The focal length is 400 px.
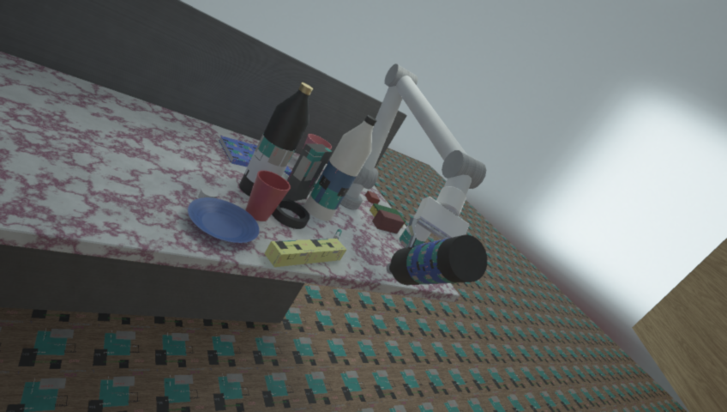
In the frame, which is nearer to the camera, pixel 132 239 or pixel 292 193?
pixel 132 239

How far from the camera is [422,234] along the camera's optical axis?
4.117ft

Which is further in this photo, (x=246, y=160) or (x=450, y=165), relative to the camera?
(x=246, y=160)

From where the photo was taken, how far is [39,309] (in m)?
1.441

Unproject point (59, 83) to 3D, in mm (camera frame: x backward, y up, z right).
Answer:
(-1009, 306, -761)

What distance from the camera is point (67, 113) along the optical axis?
91.5 centimetres

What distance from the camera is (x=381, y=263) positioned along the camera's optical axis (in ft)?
3.617

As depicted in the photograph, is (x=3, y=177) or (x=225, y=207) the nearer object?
(x=3, y=177)

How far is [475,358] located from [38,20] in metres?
2.724

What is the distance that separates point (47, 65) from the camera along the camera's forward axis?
3.453 feet

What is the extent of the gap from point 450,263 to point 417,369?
174.7cm

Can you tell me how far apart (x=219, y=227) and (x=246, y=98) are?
0.610m

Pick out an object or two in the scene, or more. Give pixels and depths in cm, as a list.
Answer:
- box [307,171]: 109.2 cm
- bottle [440,262]: 75.8 cm

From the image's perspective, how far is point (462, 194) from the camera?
933 mm

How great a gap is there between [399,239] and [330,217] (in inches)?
10.49

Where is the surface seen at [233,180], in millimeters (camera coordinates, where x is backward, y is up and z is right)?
(-1060, 66, -341)

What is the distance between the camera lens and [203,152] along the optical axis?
110.6cm

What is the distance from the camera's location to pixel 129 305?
1.590m
